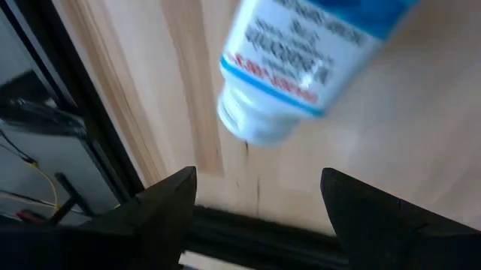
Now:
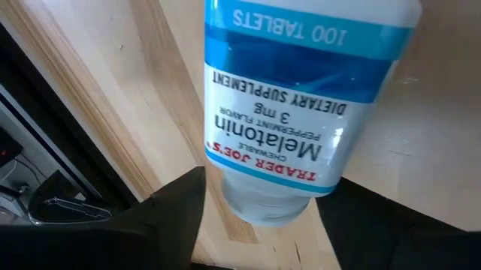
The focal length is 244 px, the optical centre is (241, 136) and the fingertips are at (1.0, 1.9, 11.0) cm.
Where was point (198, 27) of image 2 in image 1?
out of view
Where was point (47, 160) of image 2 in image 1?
[20, 54]
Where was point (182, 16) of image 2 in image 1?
out of view
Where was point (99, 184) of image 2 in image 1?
[75, 91]
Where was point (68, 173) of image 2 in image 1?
[44, 76]
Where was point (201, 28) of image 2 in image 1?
out of view
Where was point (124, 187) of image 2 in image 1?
[102, 108]
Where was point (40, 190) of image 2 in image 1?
[5, 88]
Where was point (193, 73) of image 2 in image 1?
out of view
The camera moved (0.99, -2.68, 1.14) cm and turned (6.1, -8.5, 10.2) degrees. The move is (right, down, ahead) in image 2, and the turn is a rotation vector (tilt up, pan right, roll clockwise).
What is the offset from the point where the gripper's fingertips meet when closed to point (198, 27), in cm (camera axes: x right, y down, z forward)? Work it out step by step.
Match in image 1: out of view, so can't triangulate
Depth ≈ 9.1 cm
Right of the camera = (x - centre x) * depth / focal length = (198 - 241) * 9.1 / 244 = -1.6 cm
Down from the camera = (y - centre y) * depth / focal length = (27 - 136) * 9.1 / 244 = -4.1 cm
Offset = (right, down, depth) - fingertips = (-1.6, -4.1, 9.1) - (1.0, 1.9, 11.0) = (-2.6, -6.0, -1.9) cm
Between the fingers? no
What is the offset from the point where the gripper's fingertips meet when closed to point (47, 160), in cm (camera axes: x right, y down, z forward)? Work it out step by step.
Match in image 1: (20, 54)
Lens distortion: small
Without the rotation = (20, 54) rotated by (-6.1, 8.5, -10.2) degrees = (75, 121)
Disparity in y = 121 - 160 = -39 px
Pixels from centre = 121 - 136 = -15 px
Depth = (focal length * move down - pixels from centre * move ahead) / disparity = (244 * (-2.68) - (-15) * 1.14) / (-39) = (-653.92 - (-17.1)) / (-39) = -636.82 / (-39) = 16.3 cm
Right of the camera ≈ -13.2 cm
Down from the camera ≈ 1.6 cm
Offset = (right, down, depth) - fingertips = (-13.2, 1.6, 16.3) - (1.0, 1.9, 11.0) = (-14.2, -0.3, 5.3) cm
Between the fingers? no
